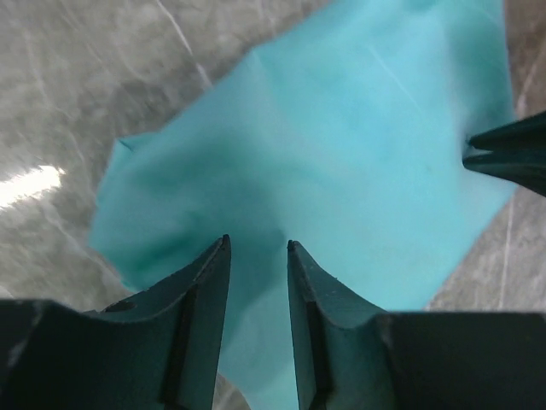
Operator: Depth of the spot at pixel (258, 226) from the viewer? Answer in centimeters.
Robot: Looks like 16.9 centimeters.
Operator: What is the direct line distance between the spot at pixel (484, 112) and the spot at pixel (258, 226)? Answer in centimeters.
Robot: Best guess: 17.1 centimeters.
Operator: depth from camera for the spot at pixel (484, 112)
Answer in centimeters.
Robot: I'd say 21.8 centimeters.
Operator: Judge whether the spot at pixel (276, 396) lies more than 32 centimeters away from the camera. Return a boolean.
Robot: False
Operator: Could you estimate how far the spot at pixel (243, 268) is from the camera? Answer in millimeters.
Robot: It's 169 millimeters away.
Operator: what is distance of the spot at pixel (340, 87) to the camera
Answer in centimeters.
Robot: I'd estimate 17.5 centimeters.
